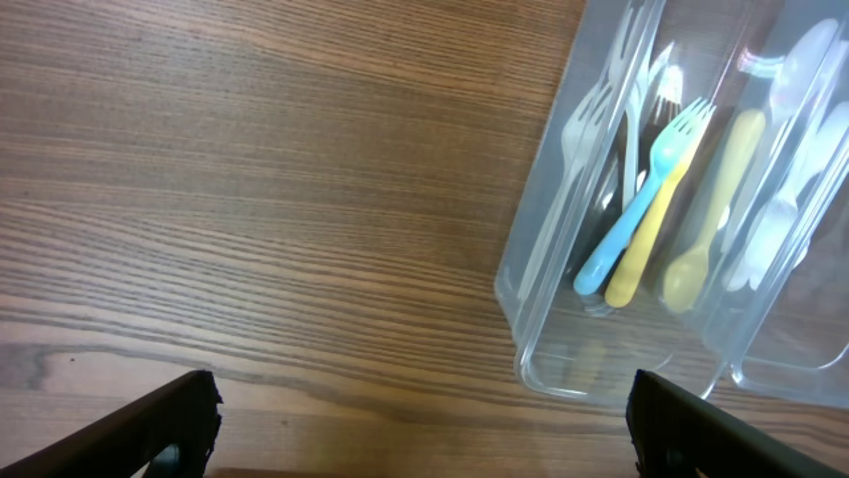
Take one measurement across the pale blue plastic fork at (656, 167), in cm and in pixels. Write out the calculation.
Real size ≈ 16.7 cm
Edges: (576, 292), (702, 98)
Size in pixels = √((702 - 576)² + (292 - 98)²) = 231 px
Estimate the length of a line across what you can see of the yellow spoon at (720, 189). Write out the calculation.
Real size ≈ 16.4 cm
Edges: (671, 309), (754, 109)
Size in pixels = √((754 - 671)² + (309 - 109)²) = 217 px
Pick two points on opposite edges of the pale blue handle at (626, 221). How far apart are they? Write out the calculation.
Real size ≈ 10.5 cm
Edges: (580, 292), (657, 176)
Size in pixels = √((657 - 580)² + (292 - 176)²) = 139 px
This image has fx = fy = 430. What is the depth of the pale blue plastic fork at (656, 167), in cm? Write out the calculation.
Depth = focal length · real size / size in pixels = 430 · 16.7 / 231 = 31.1 cm
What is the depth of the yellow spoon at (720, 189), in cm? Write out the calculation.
Depth = focal length · real size / size in pixels = 430 · 16.4 / 217 = 32.5 cm
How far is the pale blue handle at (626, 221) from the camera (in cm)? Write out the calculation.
Depth = focal length · real size / size in pixels = 430 · 10.5 / 139 = 32.5 cm
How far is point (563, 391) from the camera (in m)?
0.38
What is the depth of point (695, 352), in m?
0.38
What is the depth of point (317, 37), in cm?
26.9
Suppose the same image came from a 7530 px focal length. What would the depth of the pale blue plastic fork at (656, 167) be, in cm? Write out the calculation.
Depth = focal length · real size / size in pixels = 7530 · 16.7 / 231 = 544.4 cm
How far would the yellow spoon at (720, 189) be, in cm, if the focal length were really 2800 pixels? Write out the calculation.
Depth = focal length · real size / size in pixels = 2800 · 16.4 / 217 = 211.6 cm
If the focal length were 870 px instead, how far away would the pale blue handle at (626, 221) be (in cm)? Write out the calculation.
Depth = focal length · real size / size in pixels = 870 · 10.5 / 139 = 65.7 cm
